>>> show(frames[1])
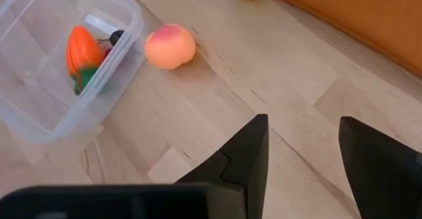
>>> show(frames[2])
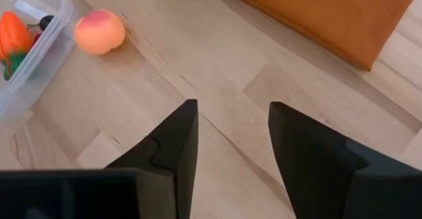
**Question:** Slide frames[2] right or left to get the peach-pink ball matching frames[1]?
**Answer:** right

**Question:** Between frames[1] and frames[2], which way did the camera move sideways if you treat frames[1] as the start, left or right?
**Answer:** right

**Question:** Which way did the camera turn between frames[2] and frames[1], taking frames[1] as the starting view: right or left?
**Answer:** right

